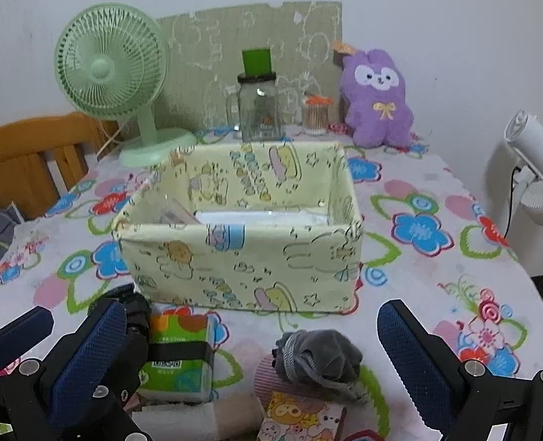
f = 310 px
pixel [225, 48]-pixel [183, 435] closer to camera: pixel [183, 435]
dist pixel [112, 201] to pixel [433, 192]: 508 mm
depth reading for pixel [454, 259]: 302 mm
closer to viewer pixel [433, 192] vs pixel [95, 134]: pixel [433, 192]
pixel [225, 48] distance from pixel [95, 134]: 392 mm
pixel [112, 201] distance from viewpoint: 456 mm
